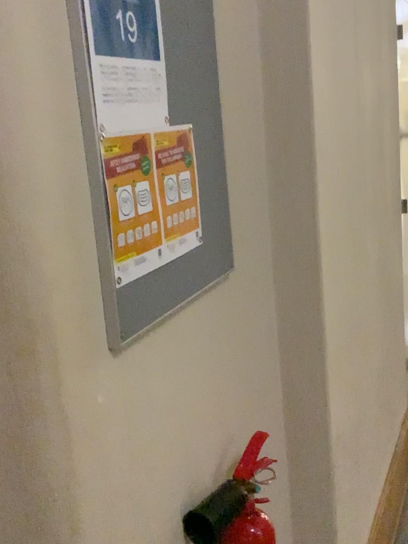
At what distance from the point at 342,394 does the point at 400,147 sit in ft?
7.14

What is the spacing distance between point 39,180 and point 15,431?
12.2 inches

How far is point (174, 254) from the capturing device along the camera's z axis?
3.44ft

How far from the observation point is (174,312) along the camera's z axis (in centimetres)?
109

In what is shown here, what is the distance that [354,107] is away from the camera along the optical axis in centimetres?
202

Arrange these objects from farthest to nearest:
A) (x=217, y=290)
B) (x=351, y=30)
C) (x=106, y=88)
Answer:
(x=351, y=30)
(x=217, y=290)
(x=106, y=88)

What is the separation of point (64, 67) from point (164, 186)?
0.90 feet

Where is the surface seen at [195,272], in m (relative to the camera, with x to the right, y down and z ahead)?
(-0.01, 0.00, 1.12)

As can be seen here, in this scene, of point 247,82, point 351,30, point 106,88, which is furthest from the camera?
point 351,30

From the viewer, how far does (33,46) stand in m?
0.74

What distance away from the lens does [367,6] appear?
84.3 inches

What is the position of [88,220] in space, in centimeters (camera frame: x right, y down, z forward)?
(-15, -7, 84)

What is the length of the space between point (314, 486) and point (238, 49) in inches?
42.0

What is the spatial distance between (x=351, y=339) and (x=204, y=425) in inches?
35.3

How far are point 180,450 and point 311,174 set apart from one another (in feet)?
2.32

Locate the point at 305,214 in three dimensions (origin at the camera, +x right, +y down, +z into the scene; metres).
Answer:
(0.24, -0.13, 1.51)

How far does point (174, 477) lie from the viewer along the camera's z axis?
43.8 inches

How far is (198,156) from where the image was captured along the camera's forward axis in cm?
113

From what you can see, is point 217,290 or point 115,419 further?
point 217,290

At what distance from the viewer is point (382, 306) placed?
2236 millimetres

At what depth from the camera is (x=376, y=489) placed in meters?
2.24

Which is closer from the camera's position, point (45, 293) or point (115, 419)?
point (45, 293)

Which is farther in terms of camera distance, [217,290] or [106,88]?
[217,290]
